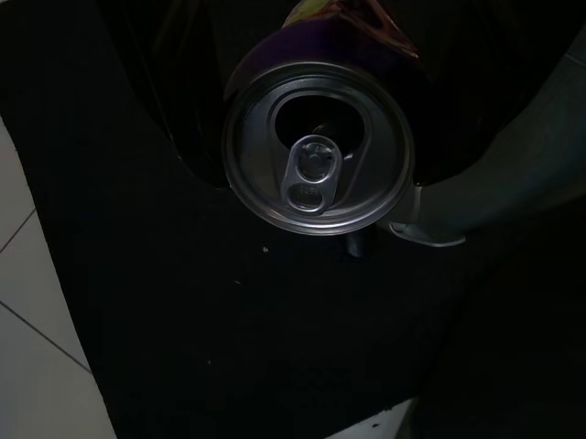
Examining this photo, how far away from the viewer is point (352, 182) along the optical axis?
0.089 meters

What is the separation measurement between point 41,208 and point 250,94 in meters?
0.662

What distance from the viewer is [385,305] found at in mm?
610

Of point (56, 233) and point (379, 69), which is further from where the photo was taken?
point (56, 233)

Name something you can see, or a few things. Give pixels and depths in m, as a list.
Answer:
- can [319, 146]: 0.079 m

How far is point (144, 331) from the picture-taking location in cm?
59.8

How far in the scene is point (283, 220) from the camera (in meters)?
0.096

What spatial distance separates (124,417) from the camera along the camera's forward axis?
0.592 meters

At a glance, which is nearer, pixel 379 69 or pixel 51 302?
pixel 379 69

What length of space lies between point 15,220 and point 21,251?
52 mm

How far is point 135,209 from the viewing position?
0.600 meters

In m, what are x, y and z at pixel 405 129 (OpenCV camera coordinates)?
(0.025, -0.021, 0.080)

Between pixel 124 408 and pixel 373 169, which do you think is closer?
pixel 373 169

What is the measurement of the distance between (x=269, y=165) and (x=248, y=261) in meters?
0.521

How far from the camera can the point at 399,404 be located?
2.016ft

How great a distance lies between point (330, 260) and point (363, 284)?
0.229 ft

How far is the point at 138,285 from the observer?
599 millimetres

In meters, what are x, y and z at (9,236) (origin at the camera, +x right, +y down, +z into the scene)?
(-0.472, 0.017, 0.597)
